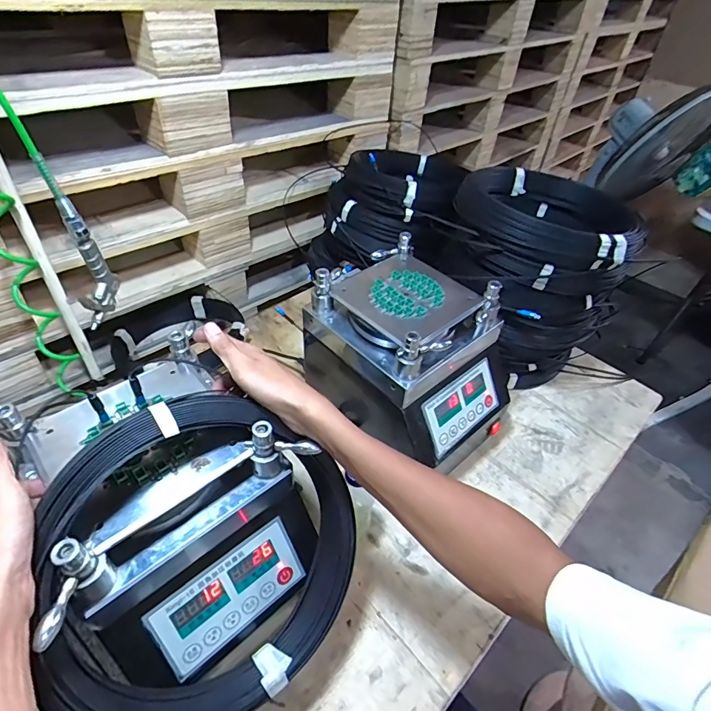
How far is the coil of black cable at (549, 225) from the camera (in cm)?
74.2
